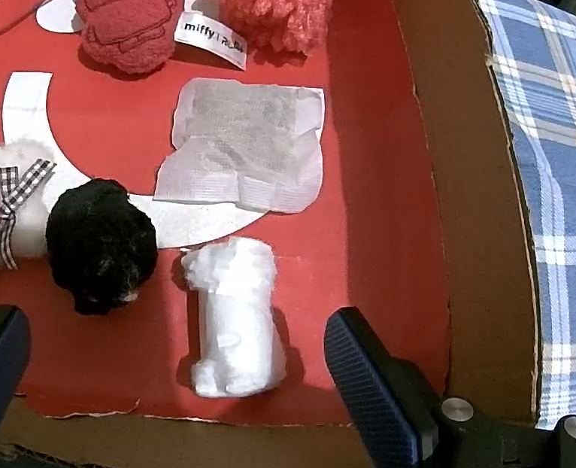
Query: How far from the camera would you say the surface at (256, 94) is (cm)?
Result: 17.3 cm
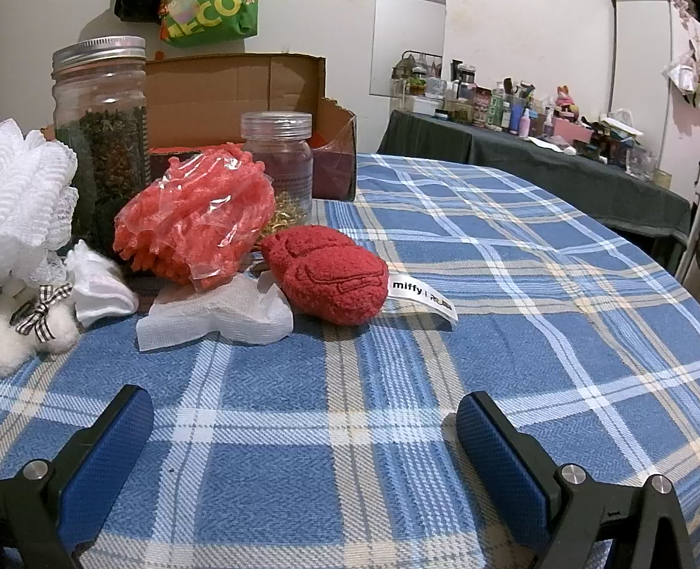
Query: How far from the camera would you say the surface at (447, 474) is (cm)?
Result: 9.5 cm
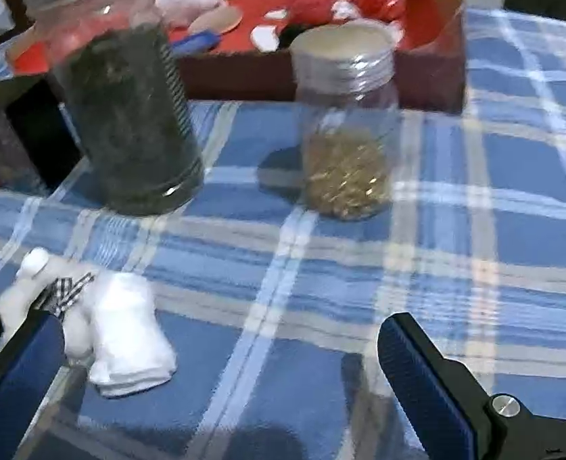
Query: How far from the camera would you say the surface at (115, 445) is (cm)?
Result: 12.5 cm
